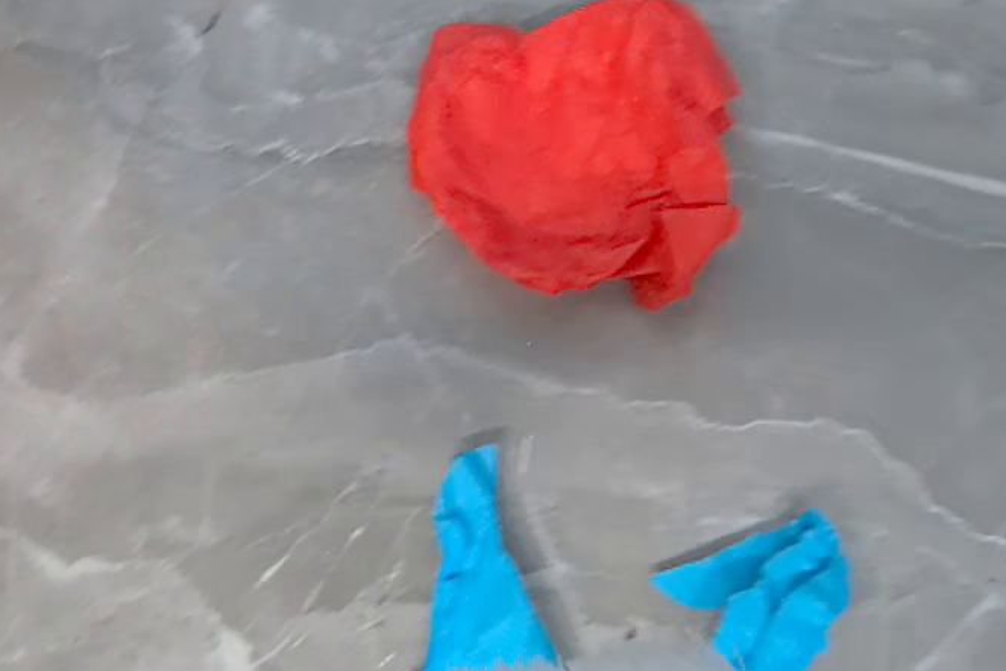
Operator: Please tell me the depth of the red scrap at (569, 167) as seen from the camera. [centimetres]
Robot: 34.7
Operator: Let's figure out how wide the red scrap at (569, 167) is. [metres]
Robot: 0.100
